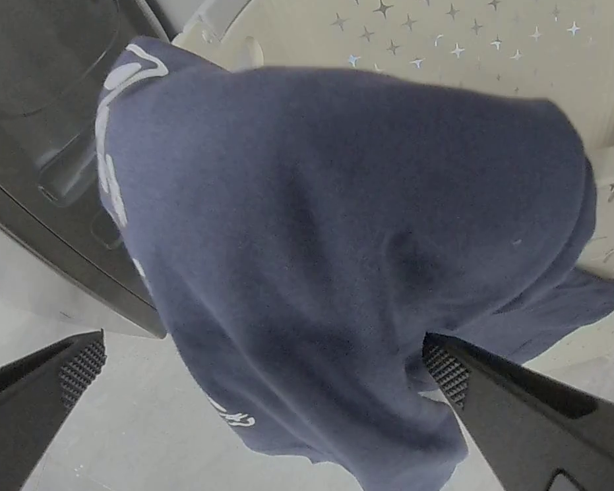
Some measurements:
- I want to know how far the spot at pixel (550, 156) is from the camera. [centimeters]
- Approx. 6.9 centimeters.
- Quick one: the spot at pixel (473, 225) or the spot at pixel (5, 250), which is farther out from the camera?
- The spot at pixel (5, 250).
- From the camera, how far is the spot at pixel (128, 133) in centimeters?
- Approx. 7.8 centimeters.
